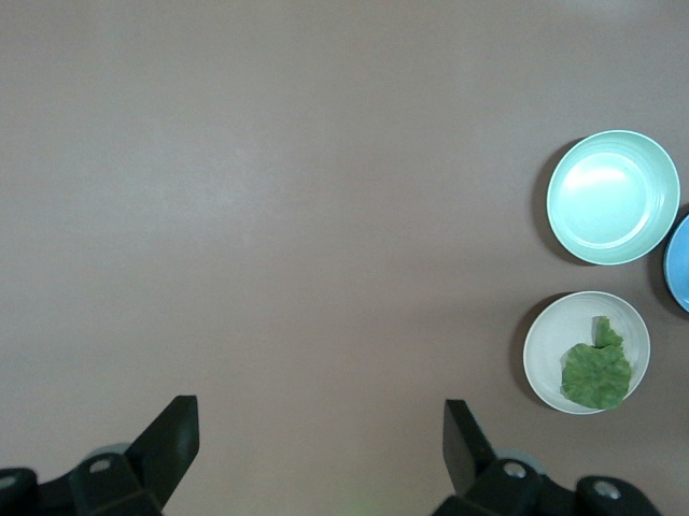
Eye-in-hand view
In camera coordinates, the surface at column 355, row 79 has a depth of 61.4 centimeters.
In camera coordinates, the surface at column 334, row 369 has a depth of 66.7 centimeters.
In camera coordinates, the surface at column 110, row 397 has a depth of 67.1 centimeters.
